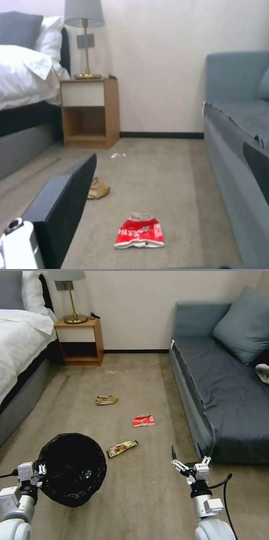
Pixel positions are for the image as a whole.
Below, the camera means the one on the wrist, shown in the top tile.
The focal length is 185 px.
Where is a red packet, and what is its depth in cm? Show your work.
Position in the image: (139, 230)
Opposite edges: (118, 230), (161, 229)
Span in the image = √((161 − 118)² + (230 − 229)²) = 43 px
Physical span ≈ 15.5 cm
Depth = focal length × physical span ÷ span in the image = 185 × 15.5 ÷ 43 = 66.7 cm
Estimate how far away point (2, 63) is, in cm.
105.6
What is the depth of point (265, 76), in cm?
131.7
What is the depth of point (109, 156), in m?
1.375
